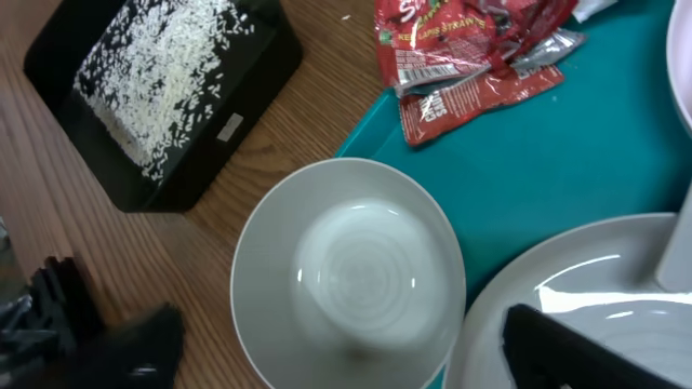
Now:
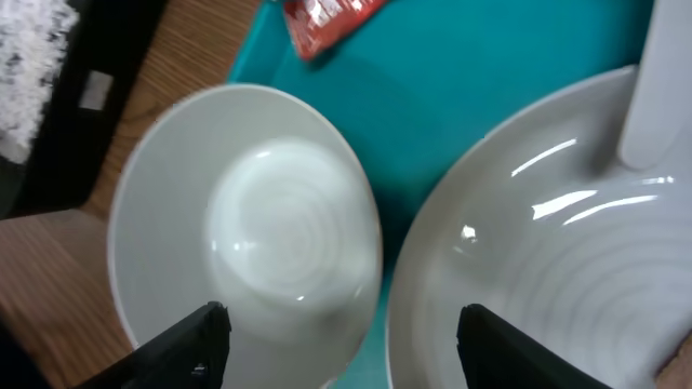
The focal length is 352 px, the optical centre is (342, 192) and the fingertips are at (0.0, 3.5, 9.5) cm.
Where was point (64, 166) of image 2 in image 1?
[189, 180]
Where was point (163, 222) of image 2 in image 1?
[271, 245]
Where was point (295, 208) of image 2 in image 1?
[377, 255]
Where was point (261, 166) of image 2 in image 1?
[354, 217]
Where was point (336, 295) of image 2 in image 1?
[394, 338]
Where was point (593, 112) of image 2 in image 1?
[638, 238]
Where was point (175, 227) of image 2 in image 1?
[277, 251]
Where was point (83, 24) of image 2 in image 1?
[242, 79]
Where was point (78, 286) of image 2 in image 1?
[166, 279]
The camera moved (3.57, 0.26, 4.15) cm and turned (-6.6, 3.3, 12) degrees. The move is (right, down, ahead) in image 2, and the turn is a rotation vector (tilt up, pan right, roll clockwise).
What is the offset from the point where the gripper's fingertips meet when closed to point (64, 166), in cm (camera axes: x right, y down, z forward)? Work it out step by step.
In image 1: (189, 180)
Lens distortion: small
Without the rotation = (189, 180) rotated by (6.6, -3.3, -12) degrees = (160, 174)
Parallax in x = 160 - 64 = 96 px
Pixels from centre = 160 - 342 = -182 px
Depth = (focal length * move right - pixels from centre * move ahead) / parallax = (352 * 3.57 - (-182) * 4.15) / 96 = (1256.64 - (-755.3)) / 96 = 2011.94 / 96 = 21.0 cm
Right of the camera ~ -16.9 cm
Down from the camera ~ -1.6 cm
From the fingertips = (right, down, depth) - fingertips = (-16.9, -1.6, 21.0) - (0.0, 3.5, 9.5) = (-16.9, -5.1, 11.5) cm
Would closing now pinch that exact spot? no
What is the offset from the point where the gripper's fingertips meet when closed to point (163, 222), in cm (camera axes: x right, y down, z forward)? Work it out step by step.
In image 1: (271, 245)
Lens distortion: small
Without the rotation = (271, 245) rotated by (6.6, -3.3, -12) degrees = (259, 220)
Parallax in x = 259 - 163 = 96 px
Pixels from centre = 259 - 342 = -83 px
Depth = (focal length * move right - pixels from centre * move ahead) / parallax = (352 * 3.57 - (-83) * 4.15) / 96 = (1256.64 - (-344.45)) / 96 = 1601.09 / 96 = 16.7 cm
Right of the camera = (x - centre x) * depth / focal length = (163 - 342) * 16.7 / 352 = -8.5 cm
Down from the camera = (y - centre y) * depth / focal length = (222 - 192) * 16.7 / 352 = 1.4 cm
From the fingertips = (right, down, depth) - fingertips = (-8.5, 1.4, 16.7) - (0.0, 3.5, 9.5) = (-8.5, -2.1, 7.2) cm
Would closing now pinch that exact spot? no
